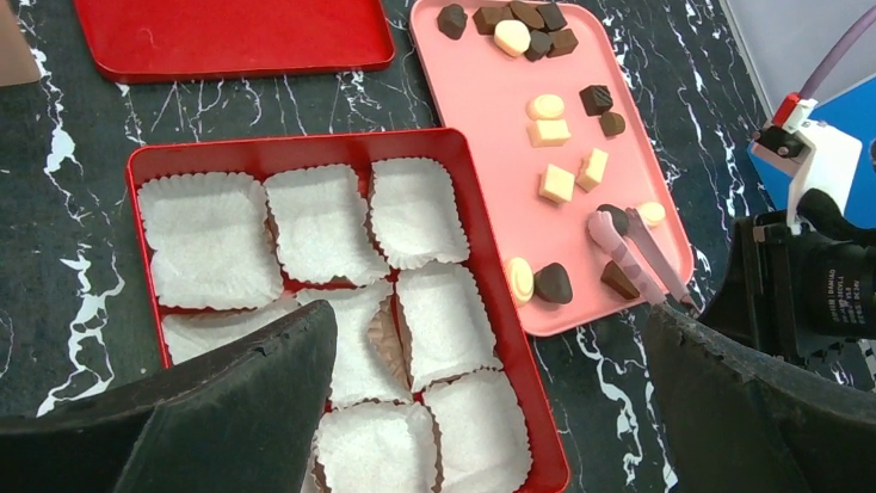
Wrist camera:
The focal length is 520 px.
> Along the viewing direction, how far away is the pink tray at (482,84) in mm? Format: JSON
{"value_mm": 454}
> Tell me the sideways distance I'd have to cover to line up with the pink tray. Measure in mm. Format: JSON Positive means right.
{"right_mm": -10}
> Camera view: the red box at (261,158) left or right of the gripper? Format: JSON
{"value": "left"}
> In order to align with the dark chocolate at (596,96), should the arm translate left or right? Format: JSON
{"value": "right"}
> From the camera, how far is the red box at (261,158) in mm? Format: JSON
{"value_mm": 310}
